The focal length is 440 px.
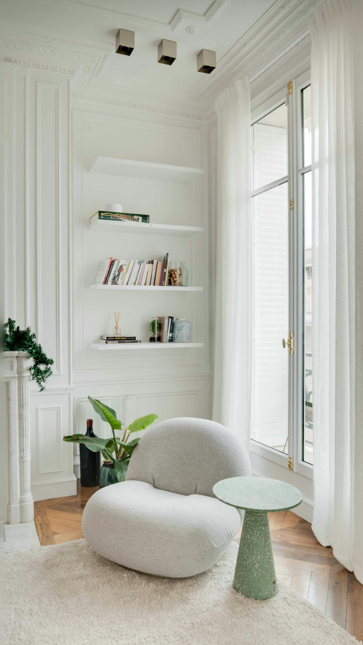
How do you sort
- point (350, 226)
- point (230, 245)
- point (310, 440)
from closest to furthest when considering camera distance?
point (350, 226), point (310, 440), point (230, 245)

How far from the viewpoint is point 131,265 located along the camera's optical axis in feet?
11.1

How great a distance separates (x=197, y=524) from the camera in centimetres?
190

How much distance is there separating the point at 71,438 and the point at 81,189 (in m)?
1.89

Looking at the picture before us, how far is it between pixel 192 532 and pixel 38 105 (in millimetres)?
2863

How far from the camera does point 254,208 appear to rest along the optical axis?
3281 millimetres

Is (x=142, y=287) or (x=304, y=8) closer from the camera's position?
(x=304, y=8)

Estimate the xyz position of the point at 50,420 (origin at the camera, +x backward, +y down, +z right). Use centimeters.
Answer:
(-306, 69, -92)

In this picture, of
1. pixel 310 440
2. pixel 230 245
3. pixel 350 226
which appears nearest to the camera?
pixel 350 226

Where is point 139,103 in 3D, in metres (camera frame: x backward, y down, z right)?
(-3.58, -1.79, -0.35)

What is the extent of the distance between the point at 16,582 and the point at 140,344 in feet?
5.85

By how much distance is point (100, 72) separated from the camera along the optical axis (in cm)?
325

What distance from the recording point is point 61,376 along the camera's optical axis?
3.08 metres

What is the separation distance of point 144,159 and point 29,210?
114cm

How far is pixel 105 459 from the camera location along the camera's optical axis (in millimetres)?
3182

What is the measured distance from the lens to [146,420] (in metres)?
3.01

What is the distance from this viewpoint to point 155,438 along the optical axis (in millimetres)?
2465

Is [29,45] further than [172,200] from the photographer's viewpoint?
No

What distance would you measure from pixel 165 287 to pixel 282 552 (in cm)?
198

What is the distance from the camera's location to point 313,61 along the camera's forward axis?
2.42 metres

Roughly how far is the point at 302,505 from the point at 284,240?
171 centimetres

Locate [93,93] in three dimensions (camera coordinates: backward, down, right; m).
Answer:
(-3.43, -1.81, -0.69)

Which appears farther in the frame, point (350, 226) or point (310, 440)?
point (310, 440)
